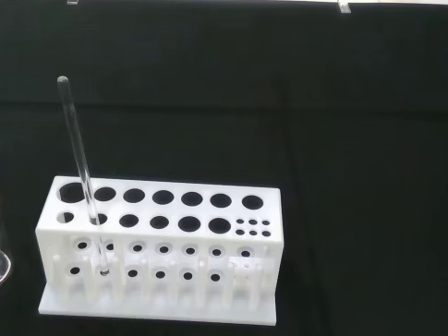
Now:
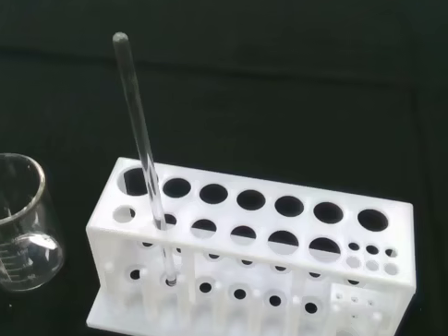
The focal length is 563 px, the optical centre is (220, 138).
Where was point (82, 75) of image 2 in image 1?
[9, 118]
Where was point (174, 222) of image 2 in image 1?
[105, 219]
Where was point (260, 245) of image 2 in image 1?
[173, 227]
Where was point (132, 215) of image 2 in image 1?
[71, 217]
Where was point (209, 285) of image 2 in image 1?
[135, 271]
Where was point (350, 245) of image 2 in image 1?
[237, 220]
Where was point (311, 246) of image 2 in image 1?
[210, 225]
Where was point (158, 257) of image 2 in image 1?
[92, 254]
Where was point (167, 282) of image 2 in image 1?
[101, 272]
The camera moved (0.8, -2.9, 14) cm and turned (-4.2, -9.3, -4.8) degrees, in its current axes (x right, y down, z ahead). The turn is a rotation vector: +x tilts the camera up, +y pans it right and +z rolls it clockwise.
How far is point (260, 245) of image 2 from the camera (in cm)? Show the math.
Same point in image 1: (173, 227)
Lens distortion: small
Without the rotation = (173, 227) rotated by (4.2, 9.3, 4.8) degrees = (259, 185)
Shift in y = 185 − 245 = -60 px
Pixels from centre = 185 − 138 = 47 px
Depth = (focal length × move down − pixels from centre × move ahead) / shift = (563 × (-2.9) − 47 × 14) / (-60) = (-1632.7 − 658) / (-60) = -2290.7 / (-60) = 38.2 cm
